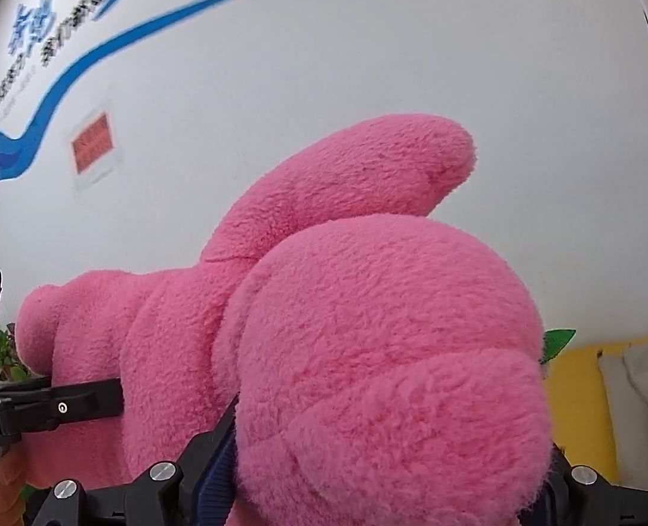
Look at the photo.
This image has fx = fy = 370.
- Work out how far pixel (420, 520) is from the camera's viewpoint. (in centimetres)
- 5.7 cm
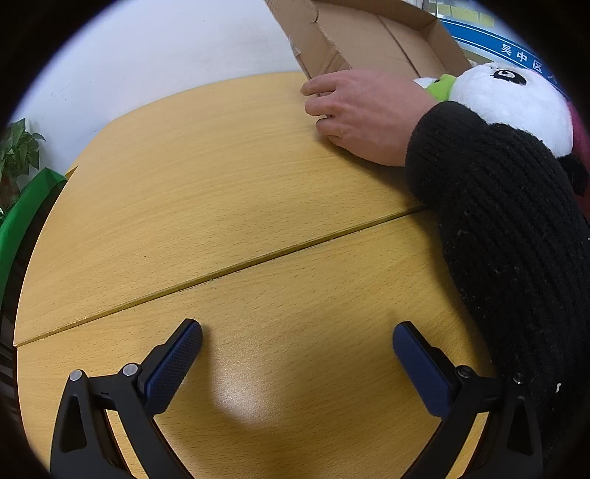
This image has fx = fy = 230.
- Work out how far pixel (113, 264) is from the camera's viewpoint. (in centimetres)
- 13.3 cm
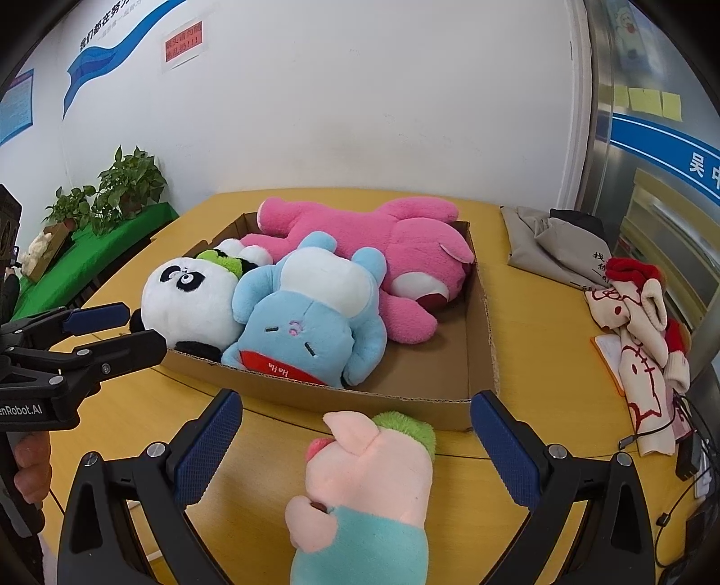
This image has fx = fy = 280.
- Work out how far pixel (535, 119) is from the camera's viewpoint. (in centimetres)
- 54.2 cm
